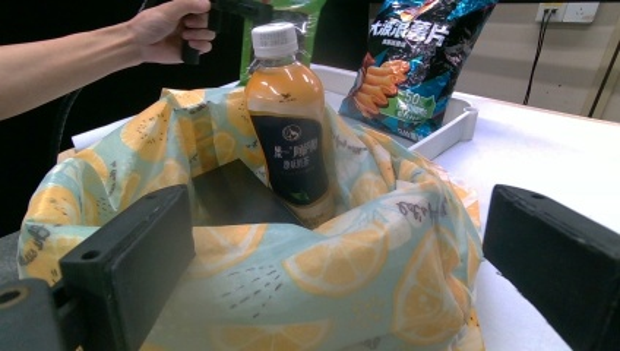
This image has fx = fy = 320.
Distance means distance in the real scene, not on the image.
Q1. distance from point <182, 59> to point <497, 22>?
A1. 134 centimeters

Q2. Which is further into the scene, point <182, 59> or point <397, 79>?
A2. point <182, 59>

Q3. Point <297, 84> or point <497, 22>, which one's closer?
A3. point <297, 84>

Q4. How far is point <111, 176> from me, looking through this camera?
A4. 19 centimeters

Q5. what is distance between point <423, 263> and point <397, 79>
A5. 31 centimeters

Q6. Estimate depth: point <423, 263>.
A6. 10 centimeters

Q7. Is distance camera to point <585, 310> smaller than 9.1 centimeters? Yes or no?
A7. yes

Q8. I'm wondering how far point <297, 84> is from point <585, 310>.
A8. 19 centimeters

